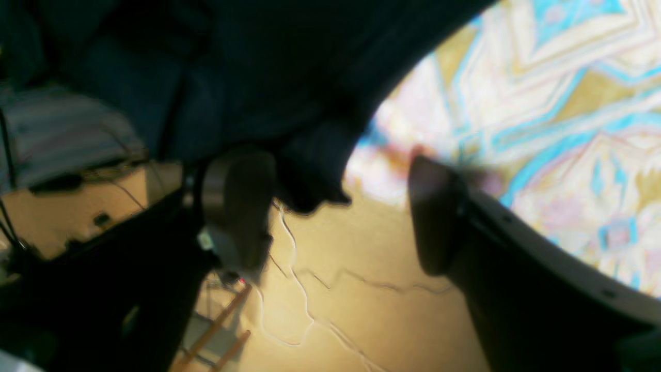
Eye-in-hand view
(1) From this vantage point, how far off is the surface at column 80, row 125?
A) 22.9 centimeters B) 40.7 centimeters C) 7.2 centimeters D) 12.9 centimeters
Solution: A) 22.9 centimeters
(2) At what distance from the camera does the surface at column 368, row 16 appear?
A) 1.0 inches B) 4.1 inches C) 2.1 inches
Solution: B) 4.1 inches
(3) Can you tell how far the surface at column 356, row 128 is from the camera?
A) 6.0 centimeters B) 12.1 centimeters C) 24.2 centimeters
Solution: B) 12.1 centimeters
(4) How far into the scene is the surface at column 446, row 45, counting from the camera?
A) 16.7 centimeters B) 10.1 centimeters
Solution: B) 10.1 centimeters
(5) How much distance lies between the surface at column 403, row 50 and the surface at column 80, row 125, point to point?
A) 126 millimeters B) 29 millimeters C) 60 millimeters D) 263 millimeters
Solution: D) 263 millimeters
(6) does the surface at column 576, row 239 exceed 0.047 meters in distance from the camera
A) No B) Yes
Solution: B) Yes
